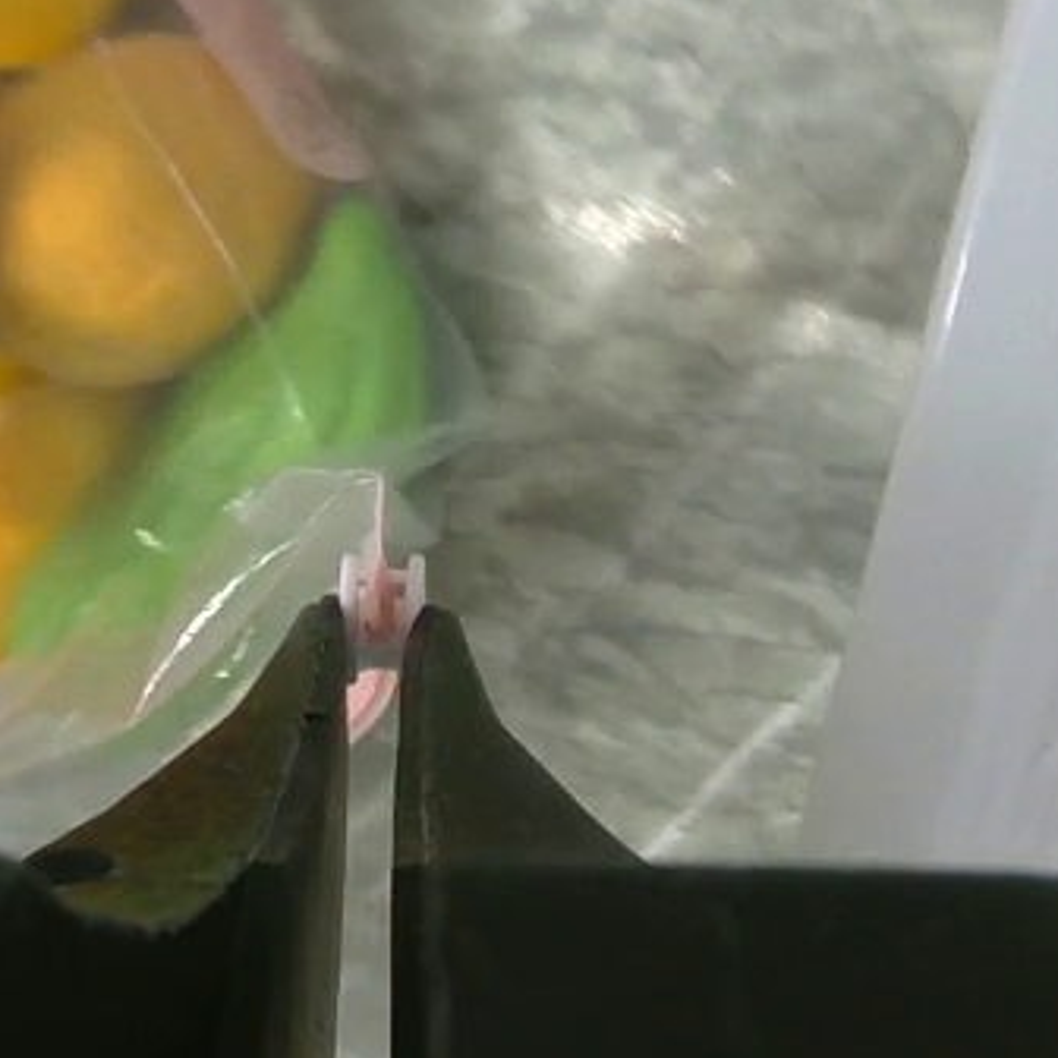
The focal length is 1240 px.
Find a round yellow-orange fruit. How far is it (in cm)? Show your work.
Position in the image: (136, 206)
Endpoints: (29, 83), (214, 341)
Apparent size = √((214 − 29)² + (341 − 83)²) = 317 px
Actual size ≈ 4.9 cm
Depth = focal length × actual size / apparent size = 1240 × 4.9 / 317 = 19.2 cm
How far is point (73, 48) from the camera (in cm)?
19.6
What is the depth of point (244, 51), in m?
0.215
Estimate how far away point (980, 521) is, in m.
0.085
